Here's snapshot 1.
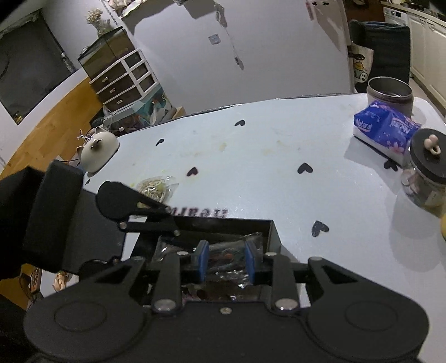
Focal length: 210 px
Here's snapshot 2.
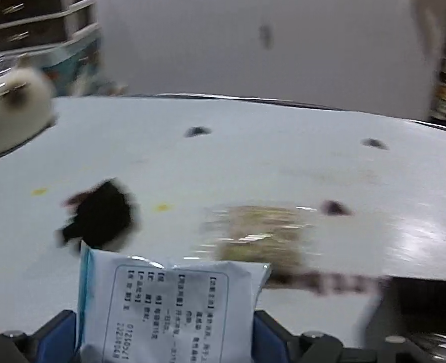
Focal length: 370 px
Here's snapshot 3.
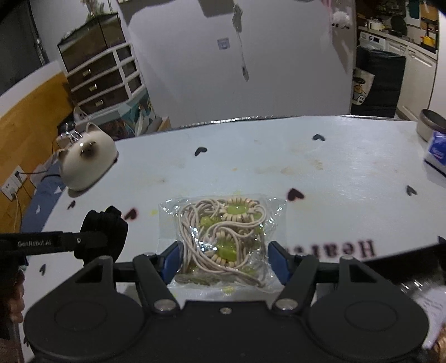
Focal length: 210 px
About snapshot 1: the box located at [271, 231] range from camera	20.6 centimetres
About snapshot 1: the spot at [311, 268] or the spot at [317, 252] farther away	The spot at [317, 252]
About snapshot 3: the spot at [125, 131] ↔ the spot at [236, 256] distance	93.6 centimetres
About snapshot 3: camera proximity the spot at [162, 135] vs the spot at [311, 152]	The spot at [311, 152]
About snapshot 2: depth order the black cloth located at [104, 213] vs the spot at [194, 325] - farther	The black cloth located at [104, 213]
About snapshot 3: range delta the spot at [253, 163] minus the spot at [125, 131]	-47.1 centimetres
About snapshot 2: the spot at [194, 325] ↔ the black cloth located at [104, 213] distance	24.2 centimetres
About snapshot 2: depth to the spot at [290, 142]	50.6 centimetres
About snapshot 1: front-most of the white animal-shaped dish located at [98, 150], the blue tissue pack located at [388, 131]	The blue tissue pack
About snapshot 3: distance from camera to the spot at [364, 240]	24.2 centimetres
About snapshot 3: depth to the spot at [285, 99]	99.6 centimetres
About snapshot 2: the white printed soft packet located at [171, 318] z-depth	11.7 centimetres
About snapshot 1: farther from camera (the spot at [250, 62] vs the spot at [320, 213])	The spot at [250, 62]
